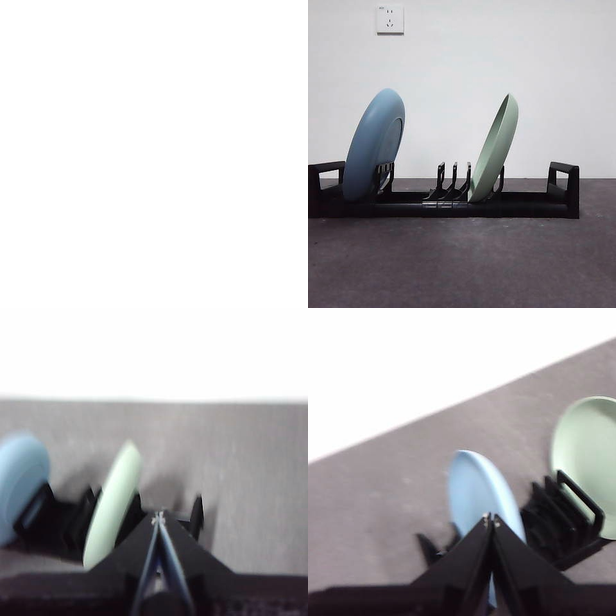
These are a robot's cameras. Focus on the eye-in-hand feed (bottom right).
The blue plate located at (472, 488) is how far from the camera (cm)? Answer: It's about 45.2 cm away.
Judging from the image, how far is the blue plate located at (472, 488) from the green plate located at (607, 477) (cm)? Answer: approx 20.4 cm
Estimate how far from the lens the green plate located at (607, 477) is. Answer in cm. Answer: It's 45.2 cm away.
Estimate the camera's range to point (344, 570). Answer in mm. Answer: The depth is 532 mm.
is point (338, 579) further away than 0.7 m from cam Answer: No
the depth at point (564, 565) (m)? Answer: 0.436 m from the camera.
